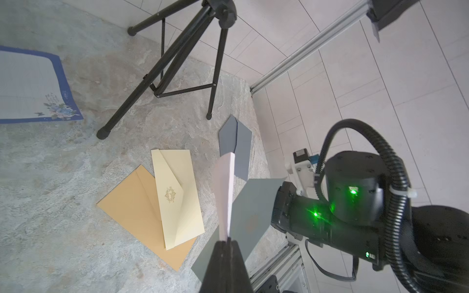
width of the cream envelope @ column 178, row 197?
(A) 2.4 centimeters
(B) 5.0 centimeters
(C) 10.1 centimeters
C
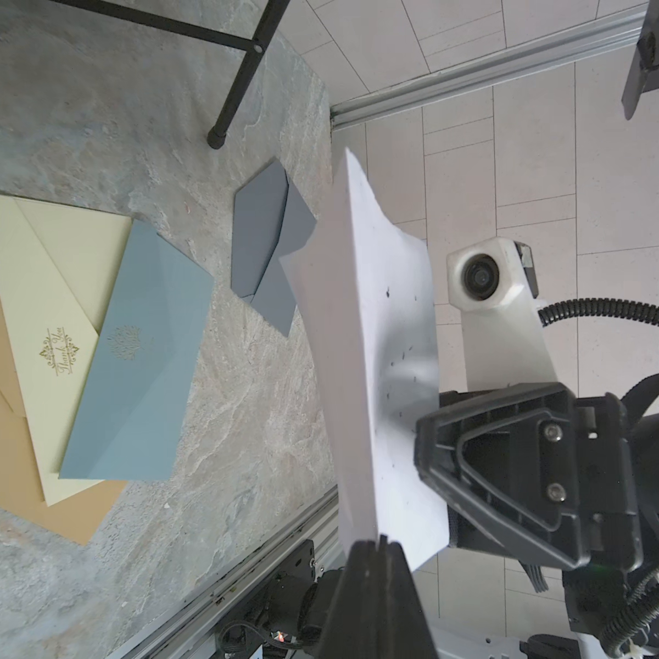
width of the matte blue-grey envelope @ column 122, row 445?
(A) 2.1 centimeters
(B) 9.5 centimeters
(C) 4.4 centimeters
B
